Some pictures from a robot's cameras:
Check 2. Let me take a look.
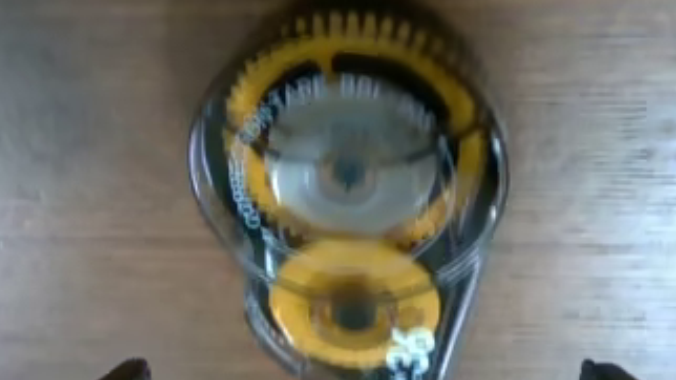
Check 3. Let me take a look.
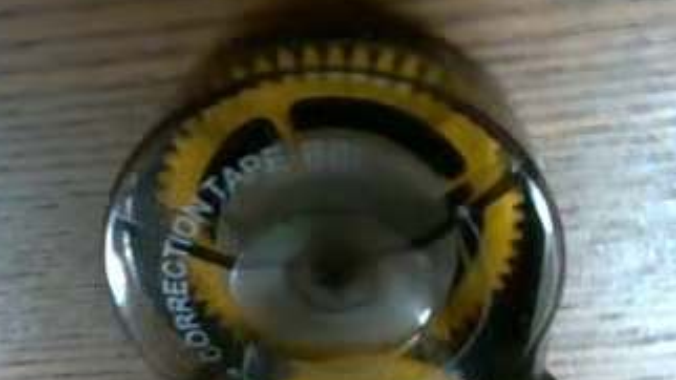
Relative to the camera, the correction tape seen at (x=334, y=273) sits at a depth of 74 millimetres.
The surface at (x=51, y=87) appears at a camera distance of 77 millimetres.
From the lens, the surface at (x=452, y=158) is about 69 millimetres away.
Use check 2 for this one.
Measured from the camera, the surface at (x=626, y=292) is 123 millimetres away.
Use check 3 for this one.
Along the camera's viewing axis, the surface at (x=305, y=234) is 73 millimetres out.
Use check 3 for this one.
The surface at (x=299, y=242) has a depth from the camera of 73 millimetres.
